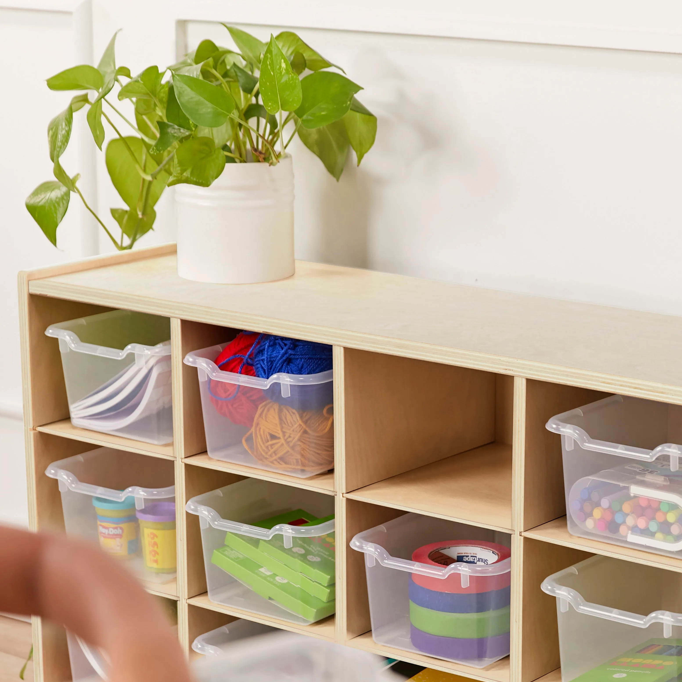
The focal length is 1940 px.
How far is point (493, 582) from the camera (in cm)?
255.2
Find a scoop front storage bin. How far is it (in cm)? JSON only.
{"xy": [630, 634], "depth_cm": 249.7}
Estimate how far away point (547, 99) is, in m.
2.772
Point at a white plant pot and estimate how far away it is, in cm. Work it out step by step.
Pixel: (237, 225)
Endpoints: (181, 277), (292, 175)
Span in the image = √((292 - 181)² + (277 - 175)²) = 151 px
Physical span ≈ 21.9 cm
Depth = focal length × physical span / span in the image = 1940 × 21.9 / 151 = 281.4 cm
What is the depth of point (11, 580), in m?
1.419
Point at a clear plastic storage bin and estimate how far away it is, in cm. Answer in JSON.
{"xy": [636, 473], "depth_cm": 239.1}
